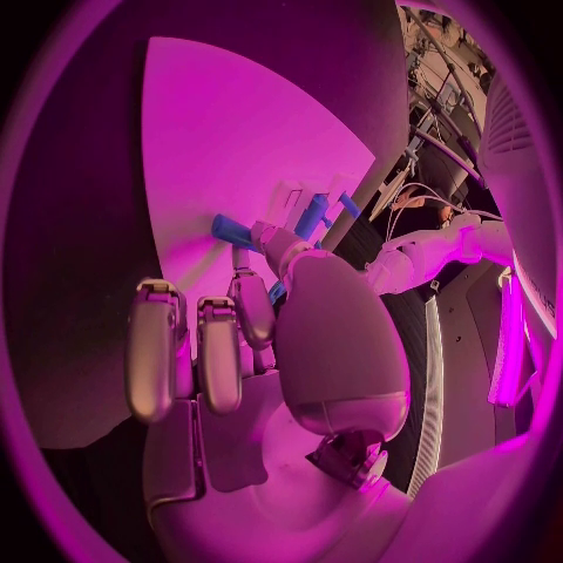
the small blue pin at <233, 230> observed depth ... 112 mm
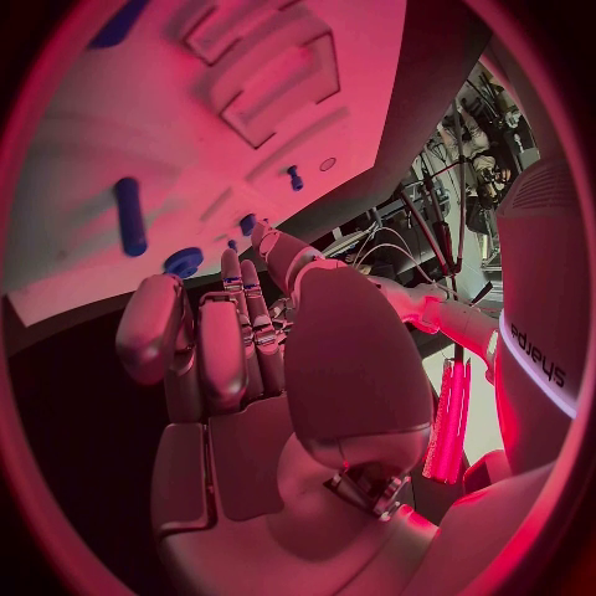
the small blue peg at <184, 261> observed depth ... 207 mm
